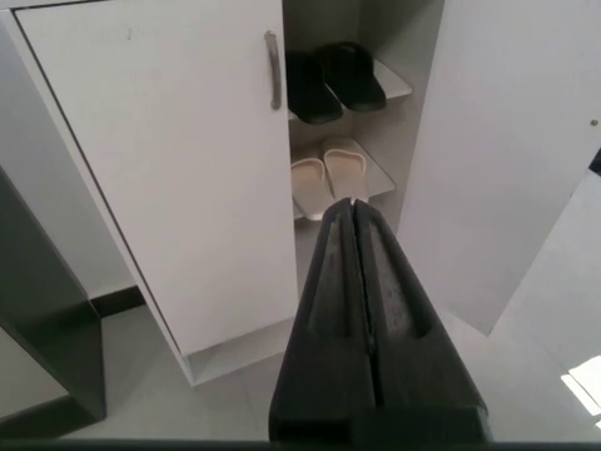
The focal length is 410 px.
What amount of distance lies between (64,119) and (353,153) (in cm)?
52.7

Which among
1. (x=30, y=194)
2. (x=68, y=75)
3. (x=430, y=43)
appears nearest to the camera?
(x=68, y=75)

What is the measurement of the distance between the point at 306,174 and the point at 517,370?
63.7 cm

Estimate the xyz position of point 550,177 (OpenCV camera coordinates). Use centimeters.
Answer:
(32.7, -6.3, 53.0)

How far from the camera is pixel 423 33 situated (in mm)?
599

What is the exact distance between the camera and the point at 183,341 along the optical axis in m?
0.761

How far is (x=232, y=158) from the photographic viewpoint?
20.98 inches

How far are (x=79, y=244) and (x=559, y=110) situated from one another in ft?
2.892

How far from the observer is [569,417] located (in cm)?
82.7

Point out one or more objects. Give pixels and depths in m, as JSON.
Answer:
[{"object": "cream slippers", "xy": [333, 176], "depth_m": 0.819}]

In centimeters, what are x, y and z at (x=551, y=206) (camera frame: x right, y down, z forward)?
(34.1, -2.6, 55.0)

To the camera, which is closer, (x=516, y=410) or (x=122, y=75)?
(x=122, y=75)

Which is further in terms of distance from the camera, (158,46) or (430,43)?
(430,43)

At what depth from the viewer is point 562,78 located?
45.8cm

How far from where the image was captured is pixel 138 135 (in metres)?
0.464

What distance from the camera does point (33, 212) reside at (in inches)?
31.27

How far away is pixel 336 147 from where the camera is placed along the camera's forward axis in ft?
2.882

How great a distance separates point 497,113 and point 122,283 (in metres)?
0.864
